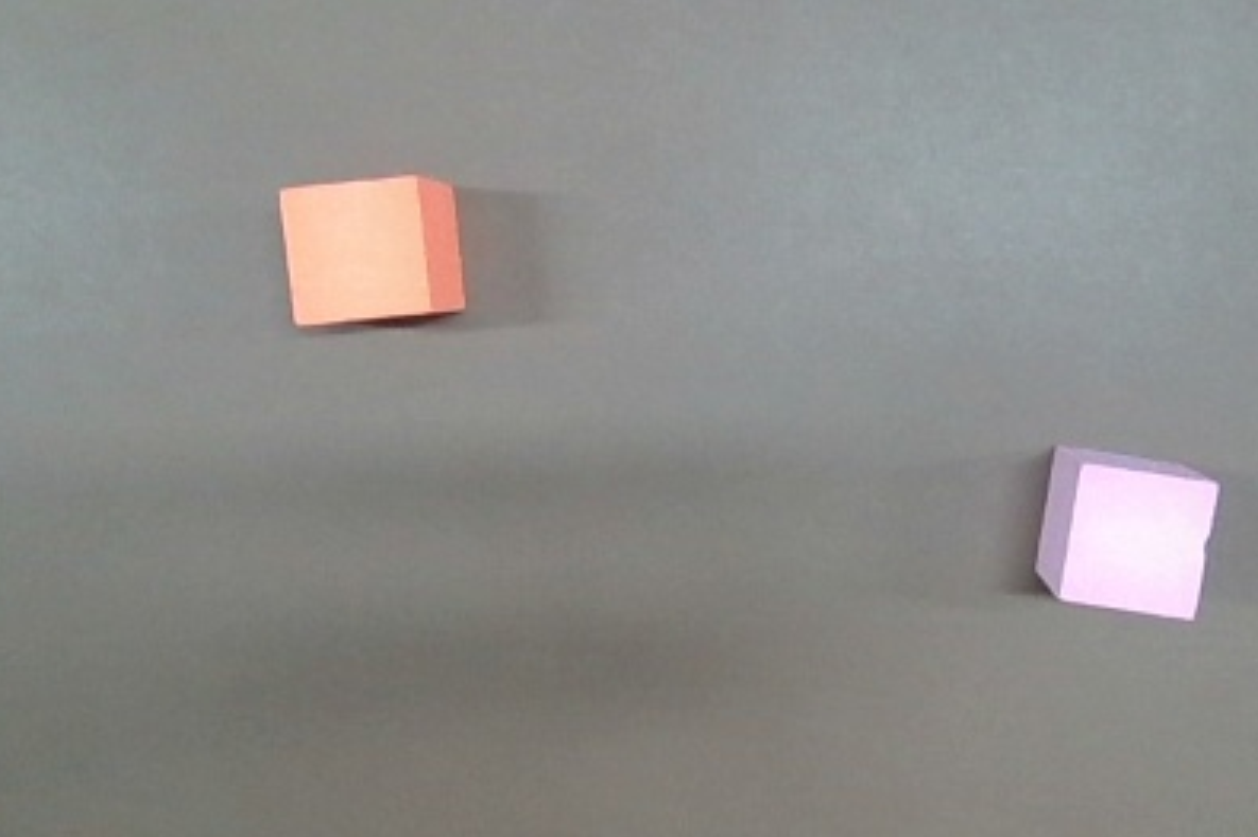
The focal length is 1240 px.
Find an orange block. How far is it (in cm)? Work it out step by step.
Location: (371, 253)
Opposite edges: (287, 259), (459, 243)
Size in the image = √((459 − 287)² + (259 − 243)²) = 173 px
Actual size ≈ 7.5 cm
Distance from the camera = focal length × actual size ÷ size in the image = 1240 × 7.5 ÷ 173 = 53.8 cm
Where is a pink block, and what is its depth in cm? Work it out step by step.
Location: (1125, 536)
Opposite edges: (1112, 608), (1138, 461)
Size in the image = √((1138 − 1112)² + (608 − 461)²) = 149 px
Actual size ≈ 6.5 cm
Distance from the camera = focal length × actual size ÷ size in the image = 1240 × 6.5 ÷ 149 = 54.1 cm
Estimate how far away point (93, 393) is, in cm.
61.0
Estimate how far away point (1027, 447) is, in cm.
58.5
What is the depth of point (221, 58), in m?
0.583
